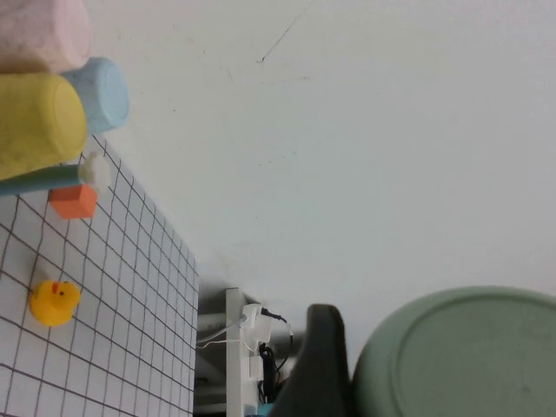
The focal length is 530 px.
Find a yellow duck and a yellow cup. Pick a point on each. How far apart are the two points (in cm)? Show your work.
Yellow duck: pixel (55, 301), depth: about 57.4 cm
Yellow cup: pixel (35, 122), depth: about 35.1 cm
Difference in the image plane: about 17.4 cm
Depth difference = 57.4 - 35.1 = 22.3 cm
Total distance = sqrt(difference in the image plane^2 + depth difference^2) = sqrt(17.4^2 + 22.3^2) = 28.3 cm
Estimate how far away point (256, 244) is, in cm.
106.8
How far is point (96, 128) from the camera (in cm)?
46.0
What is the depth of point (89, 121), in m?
0.448
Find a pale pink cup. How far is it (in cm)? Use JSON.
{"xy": [43, 29], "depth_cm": 38.0}
